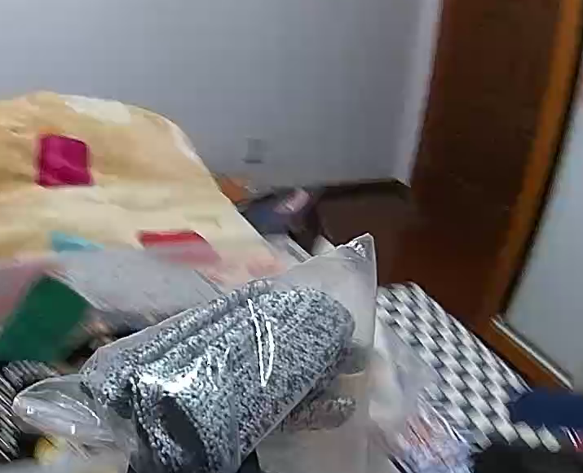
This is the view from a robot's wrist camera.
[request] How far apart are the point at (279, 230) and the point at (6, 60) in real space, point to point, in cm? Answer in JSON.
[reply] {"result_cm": 99}
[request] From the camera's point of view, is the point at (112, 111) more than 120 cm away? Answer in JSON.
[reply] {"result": false}
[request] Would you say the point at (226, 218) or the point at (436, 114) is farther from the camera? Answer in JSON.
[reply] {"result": "point at (436, 114)"}
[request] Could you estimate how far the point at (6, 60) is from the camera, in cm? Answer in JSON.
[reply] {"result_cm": 126}
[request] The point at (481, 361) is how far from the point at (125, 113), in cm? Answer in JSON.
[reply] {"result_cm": 69}
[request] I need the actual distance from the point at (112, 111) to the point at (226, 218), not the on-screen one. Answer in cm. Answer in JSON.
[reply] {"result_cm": 28}
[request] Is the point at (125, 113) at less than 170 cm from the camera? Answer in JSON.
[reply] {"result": true}
